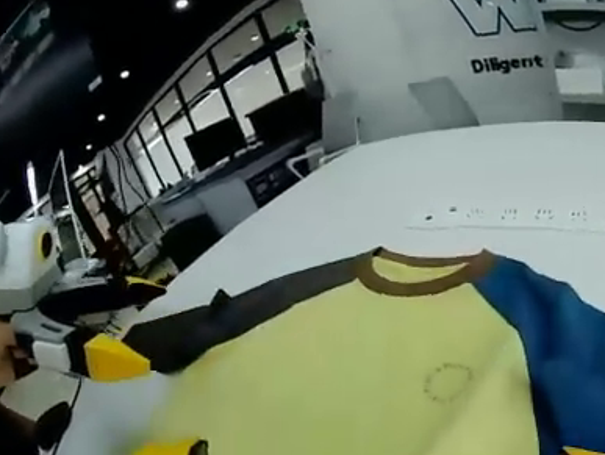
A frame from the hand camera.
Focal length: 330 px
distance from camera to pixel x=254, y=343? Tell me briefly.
Its depth is about 31 cm.
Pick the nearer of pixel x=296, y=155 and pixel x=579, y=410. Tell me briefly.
The closer one is pixel x=579, y=410.
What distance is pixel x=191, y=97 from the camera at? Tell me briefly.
Somewhere near 470 cm.
